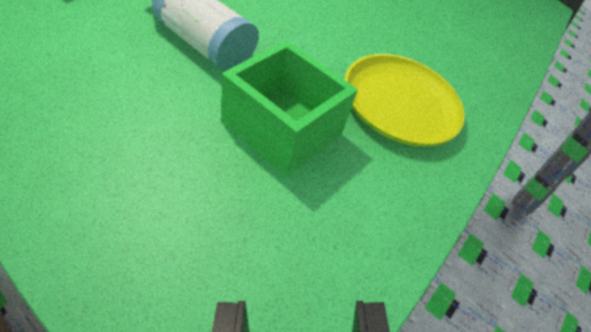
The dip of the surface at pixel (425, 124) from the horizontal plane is 0 deg.
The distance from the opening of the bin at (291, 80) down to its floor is 5 cm.
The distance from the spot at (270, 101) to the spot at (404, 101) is 19 cm.
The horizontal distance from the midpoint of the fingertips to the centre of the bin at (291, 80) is 24 cm.
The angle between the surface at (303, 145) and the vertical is 0 deg.
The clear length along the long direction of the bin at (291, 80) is 7 cm.
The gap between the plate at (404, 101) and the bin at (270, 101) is 2 cm.
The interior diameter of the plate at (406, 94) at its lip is 13 cm.
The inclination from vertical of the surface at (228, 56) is 0 deg.
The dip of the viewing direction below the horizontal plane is 52 deg.
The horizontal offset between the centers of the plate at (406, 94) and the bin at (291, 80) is 14 cm.
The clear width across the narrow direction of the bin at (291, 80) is 7 cm.
